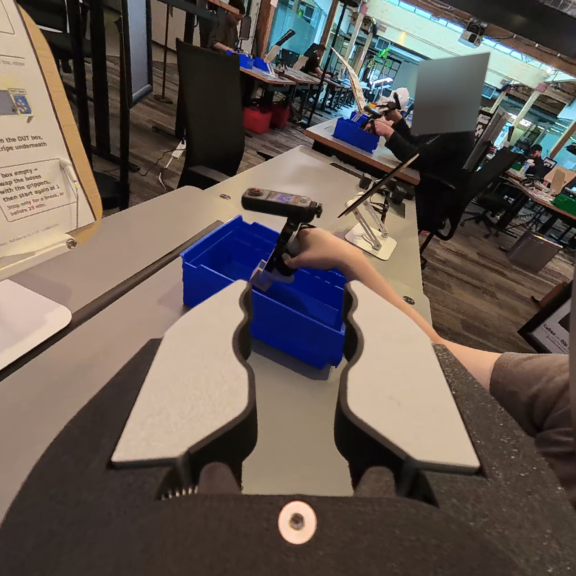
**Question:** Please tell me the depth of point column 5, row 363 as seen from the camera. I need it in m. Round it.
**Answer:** Approx. 0.38 meters.

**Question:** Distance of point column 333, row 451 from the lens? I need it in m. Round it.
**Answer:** Approx. 0.41 meters.

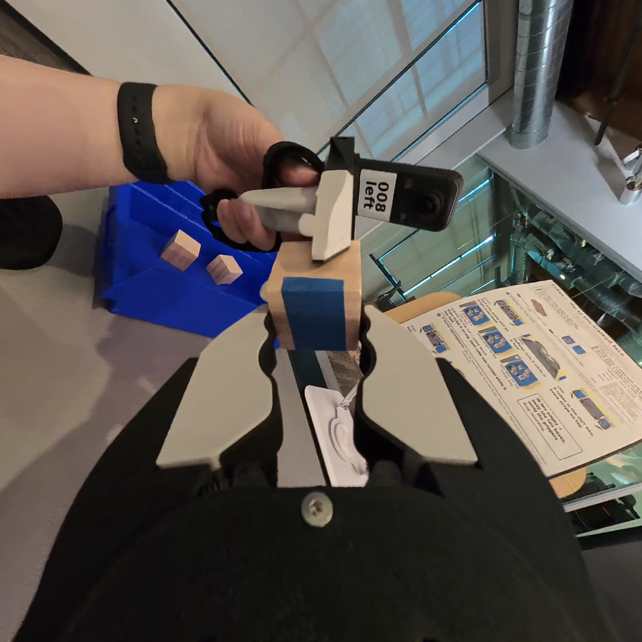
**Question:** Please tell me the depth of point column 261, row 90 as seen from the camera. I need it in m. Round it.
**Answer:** Approx. 2.27 meters.

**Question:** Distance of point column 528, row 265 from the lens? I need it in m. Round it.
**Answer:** Approx. 4.76 meters.

